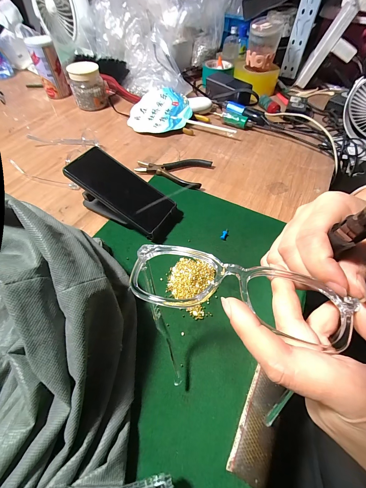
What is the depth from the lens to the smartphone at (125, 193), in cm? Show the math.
Edges: (76, 158), (164, 222)
Actual size parallel to the image plane ≈ 17.0 cm
Size in the image = √((164 − 76)² + (222 − 158)²) = 109 px
Focal length ≈ 220 px
Depth = focal length × actual size ÷ size in the image = 220 × 17.0 ÷ 109 = 34.3 cm
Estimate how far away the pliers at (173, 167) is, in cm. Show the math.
Edges: (135, 171), (200, 183)
Actual size parallel to the image plane ≈ 13.0 cm
Size in the image = √((200 − 135)² + (183 − 171)²) = 66 px
Depth = focal length × actual size ÷ size in the image = 220 × 13.0 ÷ 66 = 43.3 cm
